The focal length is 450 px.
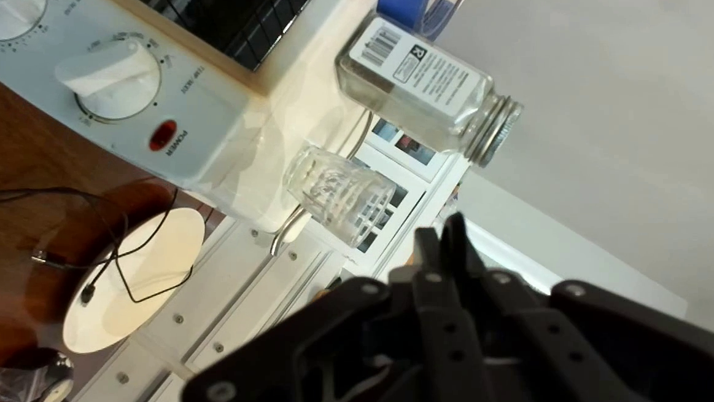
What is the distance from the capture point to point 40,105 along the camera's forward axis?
21.8 centimetres

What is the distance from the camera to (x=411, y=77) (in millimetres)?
252

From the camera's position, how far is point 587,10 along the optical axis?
1.648 m

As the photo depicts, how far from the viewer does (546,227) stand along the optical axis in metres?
2.486

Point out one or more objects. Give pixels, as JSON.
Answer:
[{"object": "clear glass", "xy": [339, 193]}]

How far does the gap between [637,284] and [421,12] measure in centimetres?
262.5

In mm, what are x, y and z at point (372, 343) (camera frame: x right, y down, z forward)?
(4, 39, 121)

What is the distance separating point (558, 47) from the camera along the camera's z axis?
5.919 ft

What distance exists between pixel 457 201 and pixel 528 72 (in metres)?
0.793

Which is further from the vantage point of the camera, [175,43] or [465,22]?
[465,22]

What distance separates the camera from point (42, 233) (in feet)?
1.405

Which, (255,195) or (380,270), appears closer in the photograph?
(255,195)

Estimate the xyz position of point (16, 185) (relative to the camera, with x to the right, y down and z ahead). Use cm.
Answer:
(-28.3, -1.2, 37.5)

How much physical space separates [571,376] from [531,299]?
37 millimetres

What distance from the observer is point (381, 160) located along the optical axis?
2099mm

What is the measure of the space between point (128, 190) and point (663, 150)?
6.704ft

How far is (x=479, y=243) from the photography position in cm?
239.4

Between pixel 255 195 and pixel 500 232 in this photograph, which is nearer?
pixel 255 195
